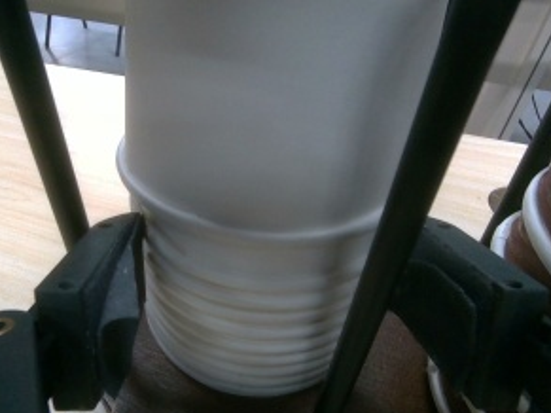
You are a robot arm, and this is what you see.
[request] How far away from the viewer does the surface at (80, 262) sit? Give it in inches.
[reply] roughly 2.7in
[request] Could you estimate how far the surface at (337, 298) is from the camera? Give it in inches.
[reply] roughly 3.4in
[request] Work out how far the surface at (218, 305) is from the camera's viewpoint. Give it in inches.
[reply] roughly 3.3in
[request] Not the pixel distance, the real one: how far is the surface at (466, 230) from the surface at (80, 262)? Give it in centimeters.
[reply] roughly 20.1cm
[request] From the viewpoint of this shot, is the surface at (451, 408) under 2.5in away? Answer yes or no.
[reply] no
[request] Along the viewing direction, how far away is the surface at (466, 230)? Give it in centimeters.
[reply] roughly 22.1cm
